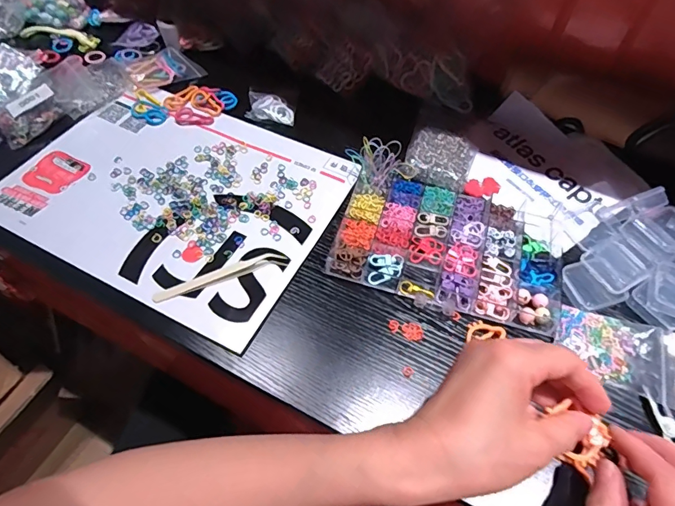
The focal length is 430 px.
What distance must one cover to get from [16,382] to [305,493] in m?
0.822

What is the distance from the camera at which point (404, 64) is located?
530mm

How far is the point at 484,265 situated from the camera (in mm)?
411

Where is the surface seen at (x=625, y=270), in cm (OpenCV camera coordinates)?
(26.1, 1.6, 39.3)

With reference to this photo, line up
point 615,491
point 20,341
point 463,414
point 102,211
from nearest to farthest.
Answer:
point 463,414
point 615,491
point 102,211
point 20,341

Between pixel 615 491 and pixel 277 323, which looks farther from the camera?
pixel 277 323

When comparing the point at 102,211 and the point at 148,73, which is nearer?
the point at 102,211

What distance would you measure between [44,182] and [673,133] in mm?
657

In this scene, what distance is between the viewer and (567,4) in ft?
1.598

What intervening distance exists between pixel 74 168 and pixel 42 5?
287 mm

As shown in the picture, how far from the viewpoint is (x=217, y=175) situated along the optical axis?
46.7cm

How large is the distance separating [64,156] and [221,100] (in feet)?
0.613

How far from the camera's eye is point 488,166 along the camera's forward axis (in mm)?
483

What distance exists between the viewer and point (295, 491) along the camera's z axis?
0.774 ft

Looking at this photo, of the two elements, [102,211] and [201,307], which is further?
[102,211]

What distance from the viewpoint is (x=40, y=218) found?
43.6cm

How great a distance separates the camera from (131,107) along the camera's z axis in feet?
1.713

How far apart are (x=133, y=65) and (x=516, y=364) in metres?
0.541

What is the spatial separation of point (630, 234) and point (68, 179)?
576 mm

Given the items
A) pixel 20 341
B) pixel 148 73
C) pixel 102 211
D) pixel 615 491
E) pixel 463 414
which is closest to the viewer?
pixel 463 414

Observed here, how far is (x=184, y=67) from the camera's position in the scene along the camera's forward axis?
21.86 inches

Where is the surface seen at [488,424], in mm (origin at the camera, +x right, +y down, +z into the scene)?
(82, 94, 237)

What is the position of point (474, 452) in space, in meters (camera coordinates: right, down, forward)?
(0.073, 0.107, 0.232)
